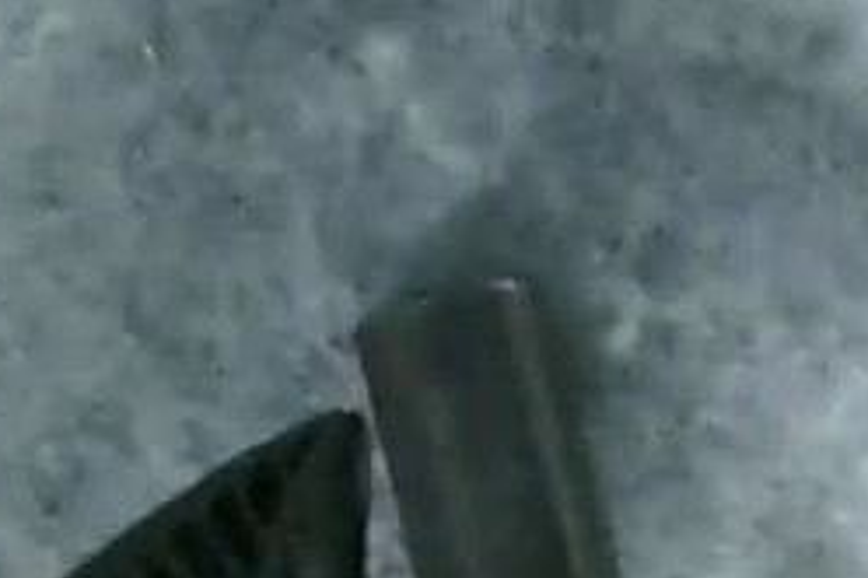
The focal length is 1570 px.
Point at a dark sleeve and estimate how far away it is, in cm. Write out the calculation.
Position in the image: (488, 488)
Endpoints: (399, 505), (589, 457)
Apparent size = √((589 − 399)² + (505 − 457)²) = 196 px
Physical size ≈ 1.8 cm
Distance from the camera = focal length × physical size ÷ apparent size = 1570 × 1.8 ÷ 196 = 14.4 cm
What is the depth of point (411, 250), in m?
0.15
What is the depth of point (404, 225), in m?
0.15
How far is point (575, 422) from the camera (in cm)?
14.8
